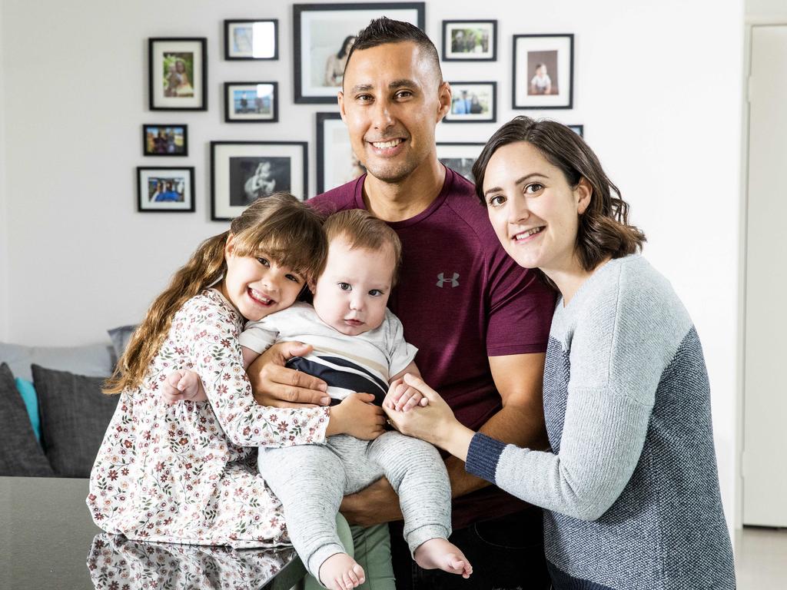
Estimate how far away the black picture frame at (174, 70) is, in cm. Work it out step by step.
Opposite edges: (177, 37), (177, 111)
True size ~ 36.2 cm
Apparent size = 111 - 37 = 74 px
Focal length ~ 780 px
Depth = focal length * true size / apparent size = 780 * 36.2 / 74 = 381.6 cm
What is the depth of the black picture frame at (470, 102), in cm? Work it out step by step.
Opposite edges: (443, 120), (496, 120)
True size ~ 25.9 cm
Apparent size = 496 - 443 = 53 px
Depth = focal length * true size / apparent size = 780 * 25.9 / 53 = 381.2 cm
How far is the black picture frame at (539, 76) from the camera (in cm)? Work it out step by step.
Opposite edges: (542, 34), (542, 109)
True size ~ 35.7 cm
Apparent size = 109 - 34 = 75 px
Depth = focal length * true size / apparent size = 780 * 35.7 / 75 = 371.3 cm
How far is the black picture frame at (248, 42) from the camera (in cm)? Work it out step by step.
Opposite edges: (224, 39), (278, 40)
True size ~ 26.7 cm
Apparent size = sqrt((278 - 224)**2 + (40 - 39)**2) = 54 px
Depth = focal length * true size / apparent size = 780 * 26.7 / 54 = 385.7 cm
